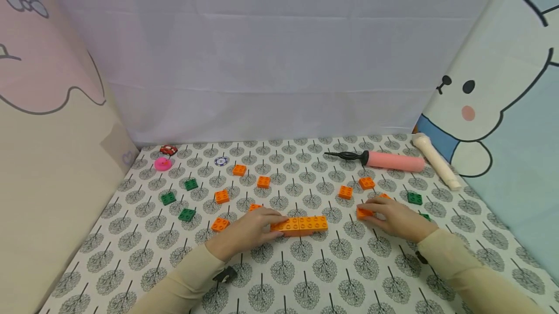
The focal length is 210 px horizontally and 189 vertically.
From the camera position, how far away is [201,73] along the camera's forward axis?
21.24 inches

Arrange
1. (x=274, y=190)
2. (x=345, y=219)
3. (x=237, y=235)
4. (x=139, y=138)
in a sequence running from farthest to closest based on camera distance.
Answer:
(x=139, y=138)
(x=274, y=190)
(x=345, y=219)
(x=237, y=235)

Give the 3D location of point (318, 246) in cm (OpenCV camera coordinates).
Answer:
(8.6, 22.6, 47.2)

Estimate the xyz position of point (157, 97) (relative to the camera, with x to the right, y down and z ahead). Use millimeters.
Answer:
(-349, -186, 589)

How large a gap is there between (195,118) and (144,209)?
1.036 feet

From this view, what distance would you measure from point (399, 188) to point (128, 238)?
704mm

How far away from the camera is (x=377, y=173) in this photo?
0.62 m

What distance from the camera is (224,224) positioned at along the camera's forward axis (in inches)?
19.50

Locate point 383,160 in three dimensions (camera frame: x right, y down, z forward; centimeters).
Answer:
(30.3, 1.3, 61.4)

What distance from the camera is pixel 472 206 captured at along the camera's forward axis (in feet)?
1.75

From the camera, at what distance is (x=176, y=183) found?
0.61 metres

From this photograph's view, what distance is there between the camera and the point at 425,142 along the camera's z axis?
0.66 meters

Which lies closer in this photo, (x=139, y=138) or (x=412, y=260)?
(x=412, y=260)

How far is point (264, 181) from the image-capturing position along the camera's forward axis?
587mm

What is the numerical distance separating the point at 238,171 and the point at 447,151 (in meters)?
0.65

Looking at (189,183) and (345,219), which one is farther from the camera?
(189,183)

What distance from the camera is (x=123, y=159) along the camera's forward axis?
620 millimetres

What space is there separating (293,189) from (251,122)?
27.1 centimetres

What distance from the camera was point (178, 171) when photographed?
2.104ft

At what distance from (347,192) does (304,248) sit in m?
0.20

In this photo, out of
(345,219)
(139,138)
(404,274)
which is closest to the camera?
(404,274)

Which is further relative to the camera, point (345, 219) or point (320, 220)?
point (345, 219)

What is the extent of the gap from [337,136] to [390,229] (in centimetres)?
39.5
